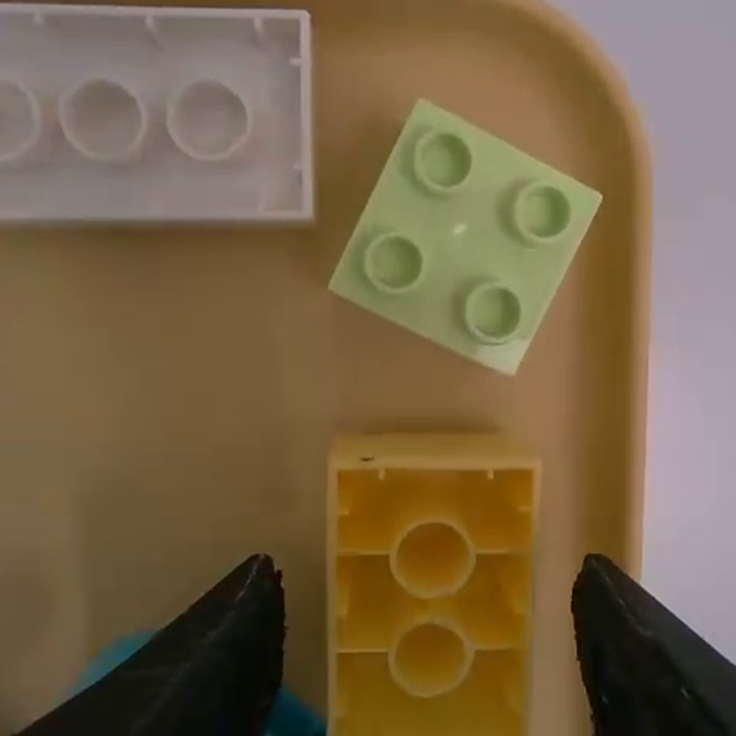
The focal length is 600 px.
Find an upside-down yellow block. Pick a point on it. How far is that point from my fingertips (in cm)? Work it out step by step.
Where the fingertips would meet: at (424, 591), depth ≈ 9.5 cm
Upside-down yellow block: at (433, 643), depth ≈ 9.5 cm
Ahead = object depth - fingertip depth = 9.5 - 9.5 = 0.0 cm
Right of the fingertips ≈ 0.1 cm
Down from the fingertips ≈ 0.9 cm
Distance = sqrt(ahead^2 + right^2 + down^2) = sqrt(0.0^2 + 0.1^2 + 0.9^2) = 0.9 cm
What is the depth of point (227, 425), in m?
0.110
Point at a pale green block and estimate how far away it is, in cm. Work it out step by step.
Location: (466, 238)
Opposite edges: (418, 333), (512, 145)
Span in pixels = sqrt((512 - 418)^2 + (333 - 145)^2) = 210 px
Actual span ≈ 3.2 cm
Depth = focal length * actual span / span in pixels = 600 * 3.2 / 210 = 9.1 cm
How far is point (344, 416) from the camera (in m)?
0.111
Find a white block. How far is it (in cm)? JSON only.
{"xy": [109, 115], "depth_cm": 9.3}
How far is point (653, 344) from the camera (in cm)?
11.5
